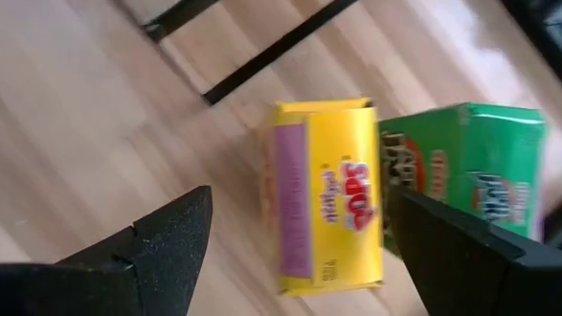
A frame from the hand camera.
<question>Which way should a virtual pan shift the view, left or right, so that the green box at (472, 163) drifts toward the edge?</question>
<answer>left</answer>
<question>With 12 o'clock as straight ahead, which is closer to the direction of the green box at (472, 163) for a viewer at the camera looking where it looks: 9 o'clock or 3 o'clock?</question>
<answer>3 o'clock</answer>
